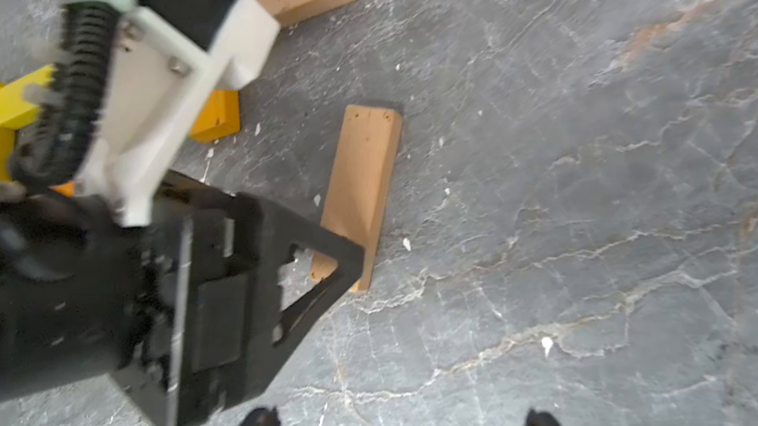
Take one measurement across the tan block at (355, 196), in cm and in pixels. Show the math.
True size ≈ 3.2 cm
Opposite edges: (328, 191), (386, 203)
Size in pixels = √((386 − 328)² + (203 − 191)²) = 59 px
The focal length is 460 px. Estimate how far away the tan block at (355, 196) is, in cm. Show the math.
Distance = focal length × true size / size in pixels = 460 × 3.2 / 59 = 24.9 cm
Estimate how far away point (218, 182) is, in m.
0.29
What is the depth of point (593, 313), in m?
0.21
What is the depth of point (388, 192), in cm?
25.0
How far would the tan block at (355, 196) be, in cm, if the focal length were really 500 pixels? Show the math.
Distance = focal length × true size / size in pixels = 500 × 3.2 / 59 = 27.1 cm
